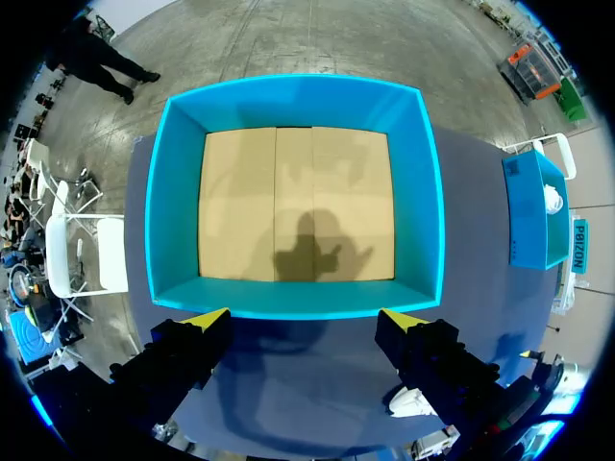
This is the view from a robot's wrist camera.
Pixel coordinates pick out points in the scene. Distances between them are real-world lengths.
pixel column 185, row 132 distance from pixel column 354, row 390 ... 61 cm
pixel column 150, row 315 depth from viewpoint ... 34 cm
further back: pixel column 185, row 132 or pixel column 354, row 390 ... Pixel column 354, row 390
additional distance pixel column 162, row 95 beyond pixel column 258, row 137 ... 75 cm
